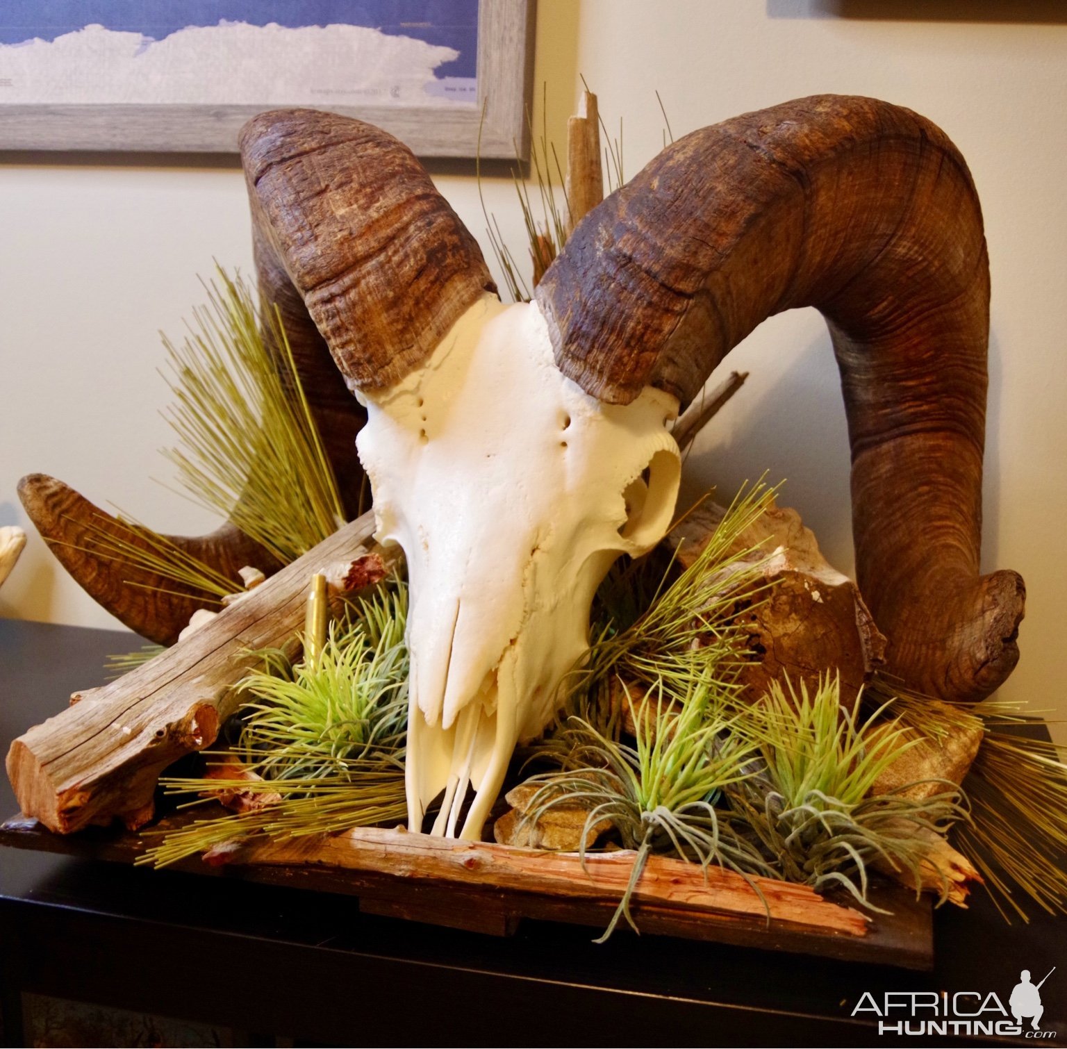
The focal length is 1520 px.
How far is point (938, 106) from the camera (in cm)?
106.8
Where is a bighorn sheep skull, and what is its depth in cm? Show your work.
Location: (621, 387)
Endpoints: (23, 492), (987, 335)
Size in the image = √((987 - 23)² + (492 - 335)²) = 977 px
Actual size ≈ 52.0 cm
Distance = focal length · actual size / size in the image = 1520 · 52.0 / 977 = 80.9 cm
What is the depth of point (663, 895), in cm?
72.5
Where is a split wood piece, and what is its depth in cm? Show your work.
Location: (557, 875)
Endpoints: (210, 854), (867, 918)
Size in the image = √((867 - 210)² + (918 - 854)²) = 660 px
Actual size ≈ 32.1 cm
Distance = focal length · actual size / size in the image = 1520 · 32.1 / 660 = 73.9 cm
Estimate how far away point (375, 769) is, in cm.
83.1
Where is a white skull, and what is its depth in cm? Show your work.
Location: (501, 538)
Endpoints: (463, 832), (535, 308)
Size in the image = √((535 - 463)² + (832 - 308)²) = 529 px
Actual size ≈ 28.0 cm
Distance = focal length · actual size / size in the image = 1520 · 28.0 / 529 = 80.5 cm
